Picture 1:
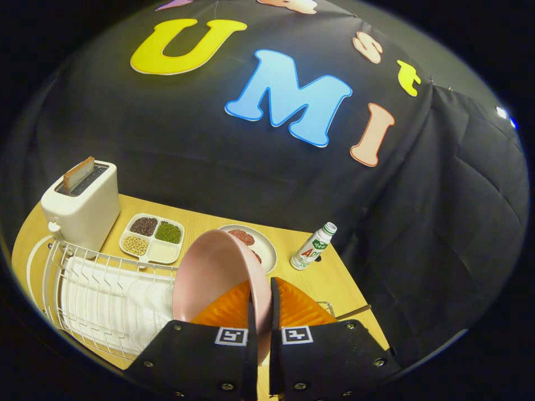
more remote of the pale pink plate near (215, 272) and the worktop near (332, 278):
the worktop
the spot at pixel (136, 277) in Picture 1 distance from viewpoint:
0.282 metres
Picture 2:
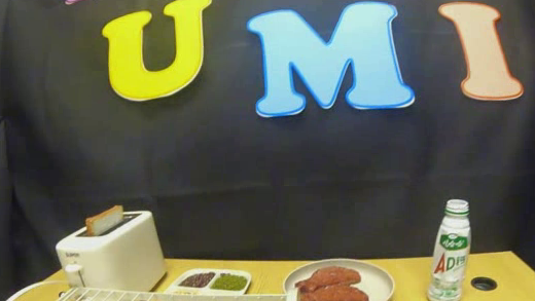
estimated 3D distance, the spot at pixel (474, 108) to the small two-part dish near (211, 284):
0.725 metres
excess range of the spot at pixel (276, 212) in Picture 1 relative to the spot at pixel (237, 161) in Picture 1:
0.146 metres
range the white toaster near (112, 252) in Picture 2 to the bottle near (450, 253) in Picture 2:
0.560 metres
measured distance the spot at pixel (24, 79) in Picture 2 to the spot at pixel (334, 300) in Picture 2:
1.145 metres
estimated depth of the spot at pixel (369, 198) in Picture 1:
0.781 metres
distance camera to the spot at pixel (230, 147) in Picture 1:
0.519 metres
